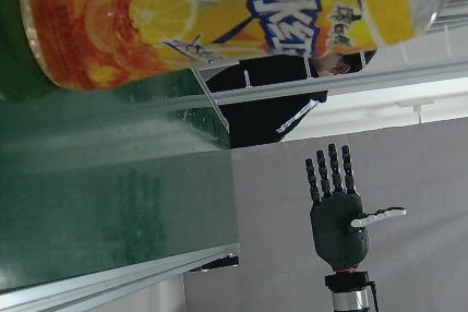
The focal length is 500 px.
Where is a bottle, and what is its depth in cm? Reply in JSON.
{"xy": [109, 24], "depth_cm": 22.5}
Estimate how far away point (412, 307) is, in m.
1.339
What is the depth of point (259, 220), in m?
1.390
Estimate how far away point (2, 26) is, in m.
0.206
